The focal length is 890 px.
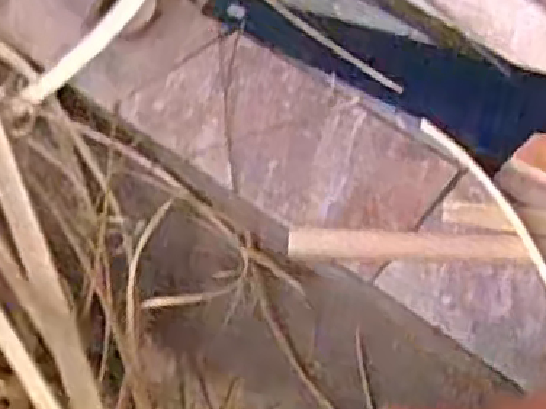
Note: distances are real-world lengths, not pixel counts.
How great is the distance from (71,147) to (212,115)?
123 millimetres

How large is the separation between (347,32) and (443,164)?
0.157 m

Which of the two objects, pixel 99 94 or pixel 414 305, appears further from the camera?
pixel 99 94

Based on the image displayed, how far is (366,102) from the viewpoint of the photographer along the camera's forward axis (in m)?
0.771

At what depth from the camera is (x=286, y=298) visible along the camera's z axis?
0.734m

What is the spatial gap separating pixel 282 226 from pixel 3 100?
25.8cm

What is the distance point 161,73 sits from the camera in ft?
2.731

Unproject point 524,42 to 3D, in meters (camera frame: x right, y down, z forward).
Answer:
(0.226, -0.145, 0.786)

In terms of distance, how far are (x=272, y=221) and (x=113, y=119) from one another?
0.560 ft

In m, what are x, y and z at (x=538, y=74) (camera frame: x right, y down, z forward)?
(0.236, -0.116, 0.781)

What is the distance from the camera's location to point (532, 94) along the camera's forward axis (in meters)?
0.760

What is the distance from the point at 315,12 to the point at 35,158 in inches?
10.98

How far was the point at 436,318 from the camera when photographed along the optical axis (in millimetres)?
683

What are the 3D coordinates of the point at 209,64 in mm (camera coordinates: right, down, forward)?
(-54, -124, 811)

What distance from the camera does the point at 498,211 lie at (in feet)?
2.338

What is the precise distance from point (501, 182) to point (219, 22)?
29.3cm

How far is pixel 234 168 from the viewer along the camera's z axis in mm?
763

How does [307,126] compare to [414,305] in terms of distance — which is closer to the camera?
[414,305]

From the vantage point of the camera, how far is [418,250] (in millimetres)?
711

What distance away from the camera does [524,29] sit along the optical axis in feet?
2.586
